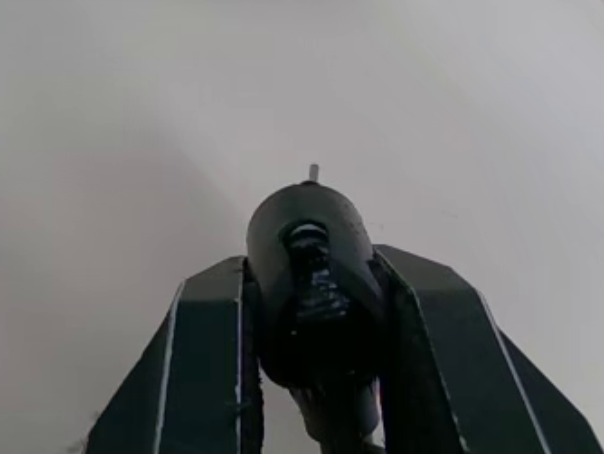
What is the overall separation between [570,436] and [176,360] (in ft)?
0.12

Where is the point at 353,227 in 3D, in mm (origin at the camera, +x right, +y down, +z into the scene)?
(7, 0, 94)

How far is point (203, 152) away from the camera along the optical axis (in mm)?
187

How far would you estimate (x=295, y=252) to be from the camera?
87mm

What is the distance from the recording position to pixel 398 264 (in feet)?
0.29

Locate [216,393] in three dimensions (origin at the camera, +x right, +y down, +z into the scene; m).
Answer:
(-0.008, 0.016, 0.066)

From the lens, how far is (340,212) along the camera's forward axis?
9.5 cm

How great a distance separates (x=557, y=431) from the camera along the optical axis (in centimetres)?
6.6

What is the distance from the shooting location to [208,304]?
7.8 cm

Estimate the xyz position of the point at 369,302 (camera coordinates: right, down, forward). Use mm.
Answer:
(8, 9, 84)

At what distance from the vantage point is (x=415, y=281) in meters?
0.08

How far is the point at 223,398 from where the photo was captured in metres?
0.07

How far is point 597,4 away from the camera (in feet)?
1.46
